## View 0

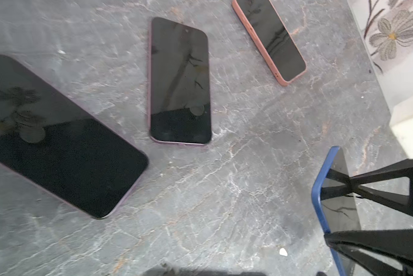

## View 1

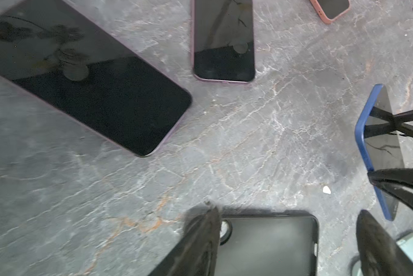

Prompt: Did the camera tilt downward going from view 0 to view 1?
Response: yes

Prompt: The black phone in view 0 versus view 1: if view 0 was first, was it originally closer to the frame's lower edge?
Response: yes

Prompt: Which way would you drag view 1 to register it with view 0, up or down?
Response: down

